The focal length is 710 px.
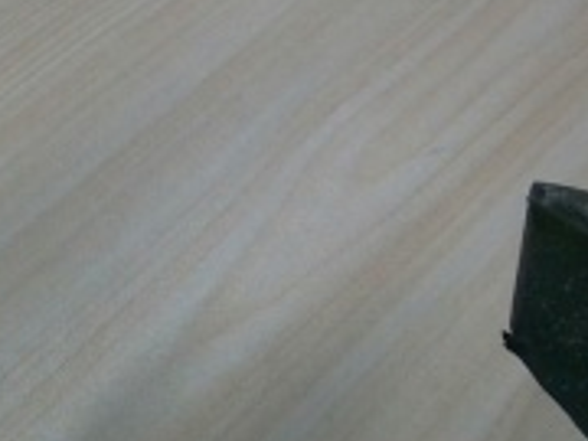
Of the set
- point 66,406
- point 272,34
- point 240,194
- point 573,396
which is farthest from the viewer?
point 272,34

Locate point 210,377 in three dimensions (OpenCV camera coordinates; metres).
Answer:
(-0.016, 0.029, 0.133)

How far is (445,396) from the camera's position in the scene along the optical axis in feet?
0.443

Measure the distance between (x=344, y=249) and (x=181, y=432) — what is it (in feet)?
0.158

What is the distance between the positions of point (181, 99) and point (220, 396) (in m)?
0.069

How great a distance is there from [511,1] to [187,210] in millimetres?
98

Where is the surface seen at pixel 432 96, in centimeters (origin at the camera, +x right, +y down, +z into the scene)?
(3.1, -2.9, 16.7)

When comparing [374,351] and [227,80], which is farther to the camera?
[227,80]

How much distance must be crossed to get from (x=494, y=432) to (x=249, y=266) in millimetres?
53

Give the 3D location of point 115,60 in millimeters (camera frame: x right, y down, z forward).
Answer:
(-44, -39, 168)

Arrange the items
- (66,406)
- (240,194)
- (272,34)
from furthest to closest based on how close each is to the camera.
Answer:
(272,34), (240,194), (66,406)

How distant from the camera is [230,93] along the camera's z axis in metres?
0.165

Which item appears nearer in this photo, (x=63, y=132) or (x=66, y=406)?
(x=66, y=406)

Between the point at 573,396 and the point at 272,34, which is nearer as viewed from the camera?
the point at 573,396

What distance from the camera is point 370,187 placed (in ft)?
0.508

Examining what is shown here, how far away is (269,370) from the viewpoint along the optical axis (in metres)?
0.135

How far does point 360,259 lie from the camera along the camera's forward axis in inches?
5.78

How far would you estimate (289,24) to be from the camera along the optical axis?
17.5 cm

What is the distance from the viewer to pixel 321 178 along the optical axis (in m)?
0.155

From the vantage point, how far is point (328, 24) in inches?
6.92

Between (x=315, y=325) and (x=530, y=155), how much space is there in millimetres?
62

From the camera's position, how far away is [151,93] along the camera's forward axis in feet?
0.537

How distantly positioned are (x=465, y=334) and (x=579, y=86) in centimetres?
6.8
